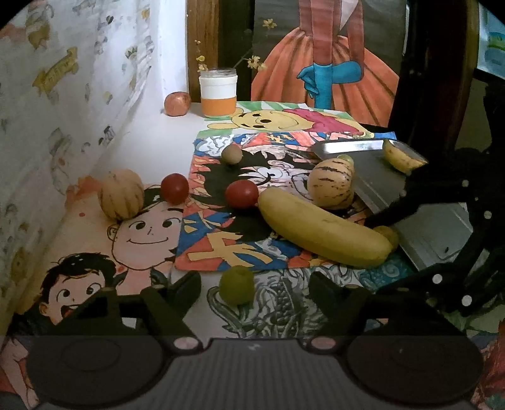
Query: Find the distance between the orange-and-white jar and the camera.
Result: 44.3cm.
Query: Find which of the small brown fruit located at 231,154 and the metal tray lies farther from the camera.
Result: The small brown fruit.
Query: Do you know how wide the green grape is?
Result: 2.4cm.
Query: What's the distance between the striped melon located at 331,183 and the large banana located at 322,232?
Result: 6.0cm.
